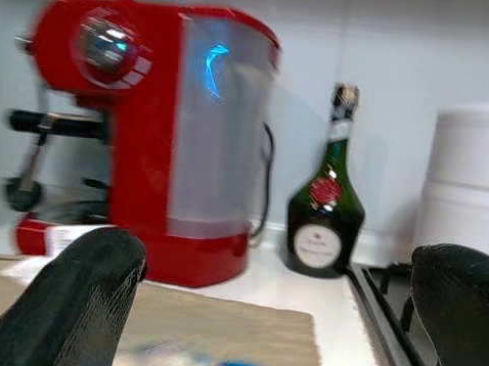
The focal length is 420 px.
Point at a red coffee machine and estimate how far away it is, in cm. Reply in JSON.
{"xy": [176, 77], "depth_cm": 41.0}
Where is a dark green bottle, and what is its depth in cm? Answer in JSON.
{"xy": [326, 214], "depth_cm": 51.4}
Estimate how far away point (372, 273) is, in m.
0.53
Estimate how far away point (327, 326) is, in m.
0.38
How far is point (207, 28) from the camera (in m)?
0.41
